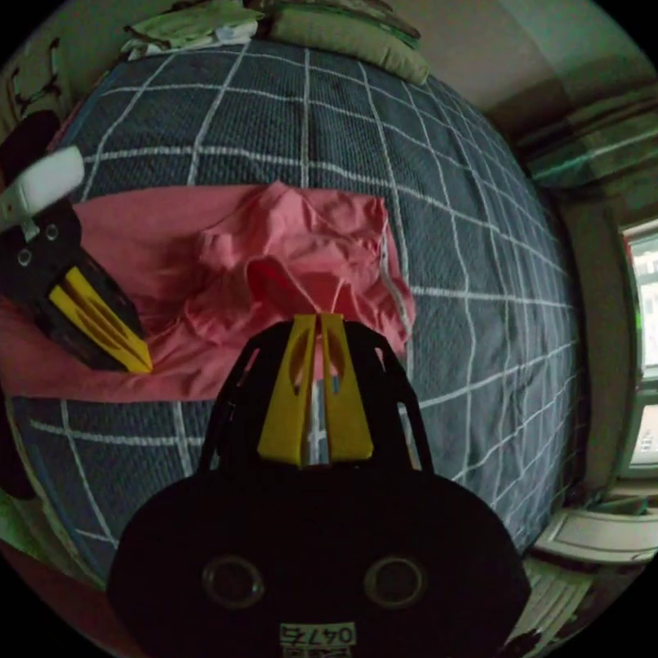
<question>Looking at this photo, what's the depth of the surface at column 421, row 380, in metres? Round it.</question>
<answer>0.36 m from the camera.</answer>
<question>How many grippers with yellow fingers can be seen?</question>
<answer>There are two grippers with yellow fingers.</answer>
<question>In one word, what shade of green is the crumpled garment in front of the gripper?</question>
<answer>Pink</answer>
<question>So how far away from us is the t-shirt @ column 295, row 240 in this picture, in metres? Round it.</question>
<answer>0.27 m.</answer>
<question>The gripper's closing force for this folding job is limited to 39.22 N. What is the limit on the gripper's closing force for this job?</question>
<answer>The closing force is limited to 39.22 N.</answer>
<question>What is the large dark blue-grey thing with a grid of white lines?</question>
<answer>It is a bed with a checked cover.</answer>
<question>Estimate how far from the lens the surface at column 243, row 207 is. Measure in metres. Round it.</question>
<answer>The surface at column 243, row 207 sits about 0.25 m away.</answer>
